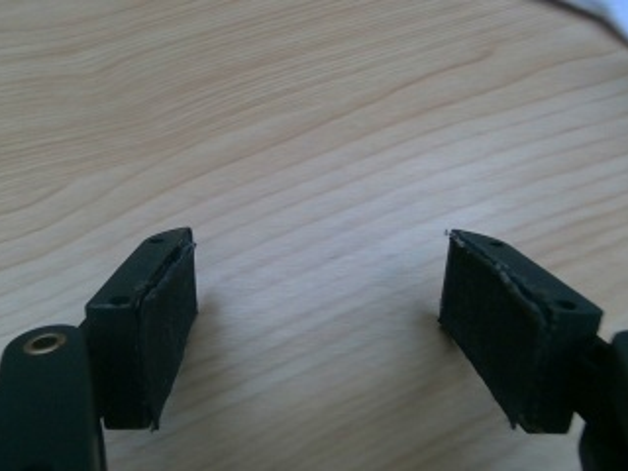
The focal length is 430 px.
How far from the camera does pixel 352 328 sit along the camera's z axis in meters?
0.11

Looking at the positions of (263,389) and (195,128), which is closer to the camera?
(263,389)

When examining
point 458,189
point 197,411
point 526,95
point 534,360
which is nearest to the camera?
point 534,360

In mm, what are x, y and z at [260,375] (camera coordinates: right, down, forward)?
(-13, 33, 99)

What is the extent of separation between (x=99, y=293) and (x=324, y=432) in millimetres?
59

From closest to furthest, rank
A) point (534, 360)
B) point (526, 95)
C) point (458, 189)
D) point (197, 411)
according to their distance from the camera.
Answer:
point (534, 360), point (197, 411), point (458, 189), point (526, 95)

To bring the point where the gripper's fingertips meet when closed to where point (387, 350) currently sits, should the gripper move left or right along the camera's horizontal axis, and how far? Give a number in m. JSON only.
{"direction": "right", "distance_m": 0.017}

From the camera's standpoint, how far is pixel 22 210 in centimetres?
11.7

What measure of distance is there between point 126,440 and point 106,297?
49 mm

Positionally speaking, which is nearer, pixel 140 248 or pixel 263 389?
pixel 140 248

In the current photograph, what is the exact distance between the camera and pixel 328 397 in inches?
3.86

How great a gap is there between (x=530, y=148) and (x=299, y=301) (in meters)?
0.09

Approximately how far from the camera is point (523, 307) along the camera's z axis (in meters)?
0.07

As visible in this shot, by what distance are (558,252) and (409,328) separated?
4.9 centimetres

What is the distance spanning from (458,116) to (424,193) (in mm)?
36

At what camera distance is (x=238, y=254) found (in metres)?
0.12

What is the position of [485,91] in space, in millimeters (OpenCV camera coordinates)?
(60, -51, 154)

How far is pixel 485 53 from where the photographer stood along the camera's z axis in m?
0.16

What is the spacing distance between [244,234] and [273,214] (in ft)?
0.04

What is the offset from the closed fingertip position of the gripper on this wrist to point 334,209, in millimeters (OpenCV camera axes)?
(6, -15, 11)

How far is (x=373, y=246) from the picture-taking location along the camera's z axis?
11.9cm

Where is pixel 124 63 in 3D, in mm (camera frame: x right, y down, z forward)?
(-70, -63, 151)

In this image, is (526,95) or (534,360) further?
(526,95)

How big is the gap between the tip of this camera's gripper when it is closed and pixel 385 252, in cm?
2.0

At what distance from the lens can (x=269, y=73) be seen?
15.3cm

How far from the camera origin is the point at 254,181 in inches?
5.03

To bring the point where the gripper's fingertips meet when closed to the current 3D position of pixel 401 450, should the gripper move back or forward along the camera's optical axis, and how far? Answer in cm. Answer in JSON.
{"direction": "back", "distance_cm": 2.0}
